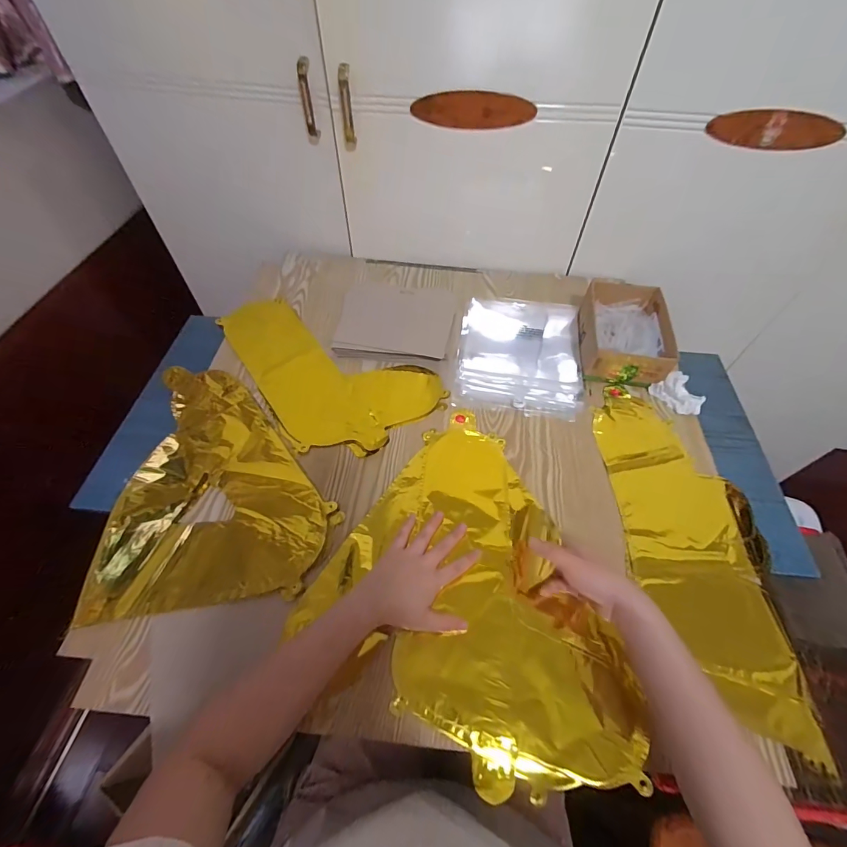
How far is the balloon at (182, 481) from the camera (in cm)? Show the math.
Edges: (106, 523), (339, 521)
Physical span ≈ 31.6 cm
Apparent span = √((339 - 106)² + (523 - 521)²) = 233 px
Focal length ≈ 400 px
Distance from the camera = focal length · physical span / apparent span = 400 · 31.6 / 233 = 54.2 cm
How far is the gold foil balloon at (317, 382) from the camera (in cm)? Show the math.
Edges: (220, 319), (423, 417)
Physical span ≈ 37.3 cm
Apparent span = √((423 - 220)² + (417 - 319)²) = 225 px
Distance from the camera = focal length · physical span / apparent span = 400 · 37.3 / 225 = 66.3 cm
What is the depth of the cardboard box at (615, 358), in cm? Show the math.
Edges: (636, 285), (636, 384)
Physical span ≈ 16.7 cm
Apparent span = 384 - 285 = 99 px
Distance from the camera = focal length · physical span / apparent span = 400 · 16.7 / 99 = 67.5 cm
